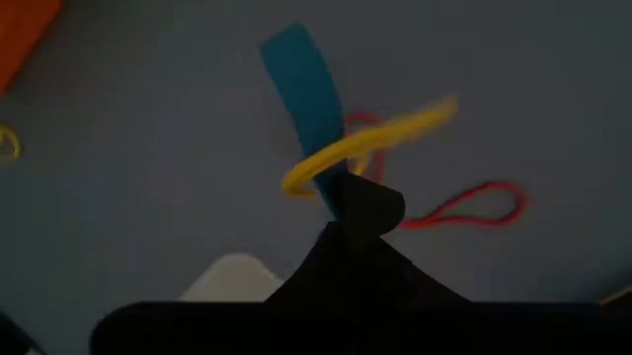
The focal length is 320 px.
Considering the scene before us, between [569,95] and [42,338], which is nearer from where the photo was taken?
[569,95]

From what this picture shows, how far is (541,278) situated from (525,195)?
6.0 centimetres

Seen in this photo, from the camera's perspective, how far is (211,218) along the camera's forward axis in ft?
0.75

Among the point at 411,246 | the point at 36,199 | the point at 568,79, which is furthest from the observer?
the point at 36,199

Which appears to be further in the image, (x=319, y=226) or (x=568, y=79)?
(x=319, y=226)

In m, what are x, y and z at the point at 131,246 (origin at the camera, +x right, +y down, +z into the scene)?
(-0.145, 0.051, 0.248)

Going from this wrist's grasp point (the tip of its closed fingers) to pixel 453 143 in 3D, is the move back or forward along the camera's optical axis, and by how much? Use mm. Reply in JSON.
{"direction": "forward", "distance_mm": 78}

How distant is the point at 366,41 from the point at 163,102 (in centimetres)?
13.2

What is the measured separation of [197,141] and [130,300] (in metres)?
0.16

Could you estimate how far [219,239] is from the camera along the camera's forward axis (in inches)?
9.20

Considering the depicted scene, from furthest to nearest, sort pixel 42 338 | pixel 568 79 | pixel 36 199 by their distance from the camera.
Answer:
1. pixel 42 338
2. pixel 36 199
3. pixel 568 79

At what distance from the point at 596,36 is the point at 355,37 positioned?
0.12m

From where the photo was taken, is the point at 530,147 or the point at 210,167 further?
the point at 210,167

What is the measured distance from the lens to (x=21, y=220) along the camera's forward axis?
10.11 inches

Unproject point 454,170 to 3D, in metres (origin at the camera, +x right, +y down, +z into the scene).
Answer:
(0.081, -0.006, 0.192)

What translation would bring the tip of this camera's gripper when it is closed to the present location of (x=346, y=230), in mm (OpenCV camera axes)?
(-2, -3, -12)

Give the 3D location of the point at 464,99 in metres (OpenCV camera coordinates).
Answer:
(0.081, -0.045, 0.178)

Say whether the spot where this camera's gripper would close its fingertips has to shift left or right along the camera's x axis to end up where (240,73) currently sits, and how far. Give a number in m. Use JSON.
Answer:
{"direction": "left", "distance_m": 0.057}

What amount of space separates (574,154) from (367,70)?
0.411 ft

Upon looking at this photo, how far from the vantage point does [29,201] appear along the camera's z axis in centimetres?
24.8

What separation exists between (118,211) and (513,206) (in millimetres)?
272

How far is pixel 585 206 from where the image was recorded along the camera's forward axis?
0.19 meters

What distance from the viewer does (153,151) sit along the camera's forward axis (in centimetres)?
21.8

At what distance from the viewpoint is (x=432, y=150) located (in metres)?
0.19

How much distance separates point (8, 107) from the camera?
223 mm

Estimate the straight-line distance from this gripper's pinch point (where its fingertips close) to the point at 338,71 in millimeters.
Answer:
110

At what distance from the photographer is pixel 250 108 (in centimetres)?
19.8
